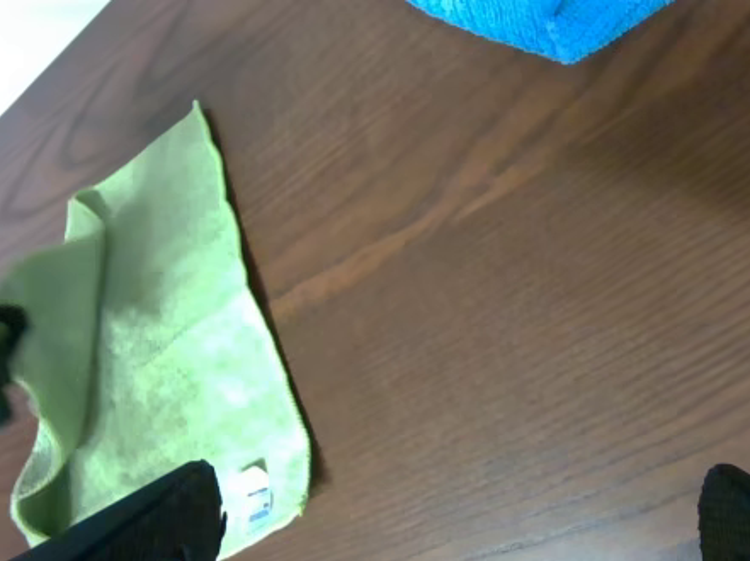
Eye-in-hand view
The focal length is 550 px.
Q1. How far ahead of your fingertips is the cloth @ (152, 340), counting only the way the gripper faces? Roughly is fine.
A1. 26 centimetres.

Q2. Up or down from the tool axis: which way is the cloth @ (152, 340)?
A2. Down.

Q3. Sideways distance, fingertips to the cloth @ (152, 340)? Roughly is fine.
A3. Left by 21 centimetres.

